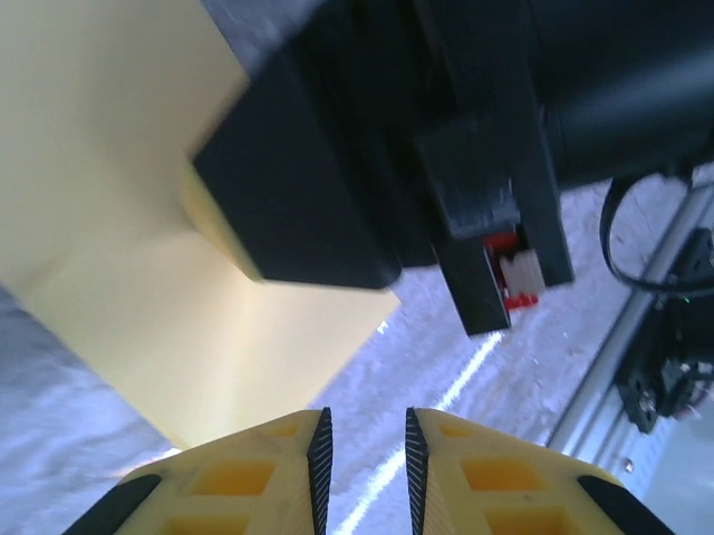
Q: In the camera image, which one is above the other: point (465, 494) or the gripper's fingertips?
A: The gripper's fingertips appear above point (465, 494) in the camera image.
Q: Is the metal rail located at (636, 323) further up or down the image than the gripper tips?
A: The metal rail located at (636, 323) is further up in the image.
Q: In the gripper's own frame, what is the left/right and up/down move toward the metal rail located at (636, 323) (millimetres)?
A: Aligning the claw with the metal rail located at (636, 323) in gripper coordinates takes 210 millimeters to the right and 113 millimeters down.
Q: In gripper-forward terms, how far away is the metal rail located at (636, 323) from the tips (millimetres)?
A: The metal rail located at (636, 323) is 221 millimeters ahead.
